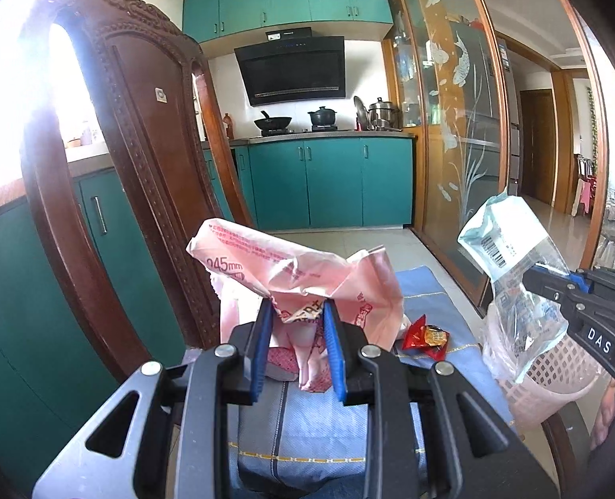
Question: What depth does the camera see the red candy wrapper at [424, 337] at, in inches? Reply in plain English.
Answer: From the lens, the red candy wrapper at [424, 337] is about 12.8 inches away.

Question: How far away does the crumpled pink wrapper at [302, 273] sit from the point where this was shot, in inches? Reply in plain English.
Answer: The camera is separated from the crumpled pink wrapper at [302, 273] by 5.0 inches.

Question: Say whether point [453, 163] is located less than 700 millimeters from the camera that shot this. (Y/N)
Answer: N.

